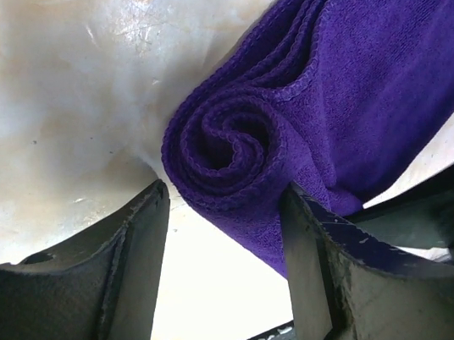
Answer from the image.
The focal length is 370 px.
- What is the current distance between the fingertips and the dark purple towel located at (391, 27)?
a. 17.5 centimetres
b. 10.8 centimetres
c. 28.4 centimetres
d. 6.7 centimetres
- b.
